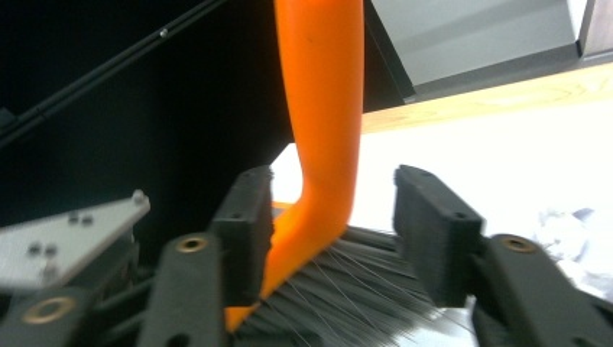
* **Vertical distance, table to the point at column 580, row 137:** 0 mm
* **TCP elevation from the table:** 163 mm
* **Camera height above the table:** 220 mm
